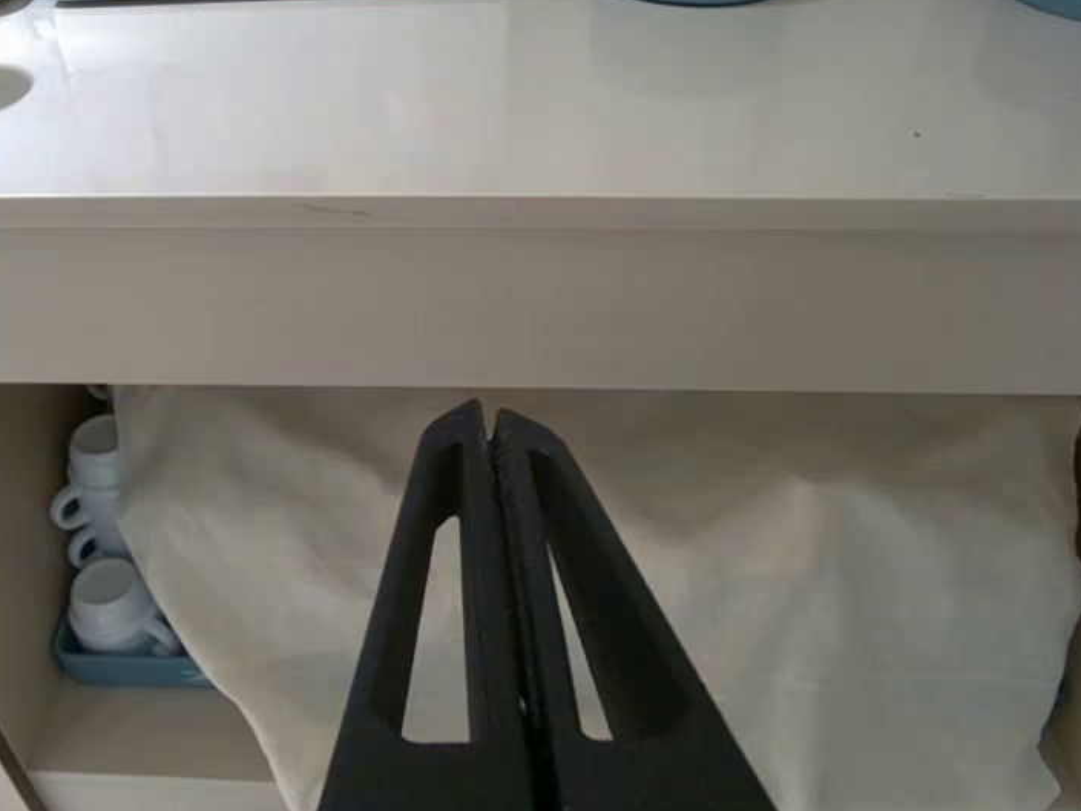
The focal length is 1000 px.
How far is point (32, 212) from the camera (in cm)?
44.5
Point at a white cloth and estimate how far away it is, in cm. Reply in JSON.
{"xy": [848, 526], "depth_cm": 69.2}
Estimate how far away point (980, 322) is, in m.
0.453
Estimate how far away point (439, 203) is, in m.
0.428
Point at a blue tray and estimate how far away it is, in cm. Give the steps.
Location: (126, 672)
Edge pixels: (52, 643), (194, 688)
Apparent size = sqrt((194 - 52)**2 + (688 - 643)**2) = 149 px
Physical size ~ 12.5 cm
Depth = focal length * physical size / apparent size = 1000 * 12.5 / 149 = 83.9 cm
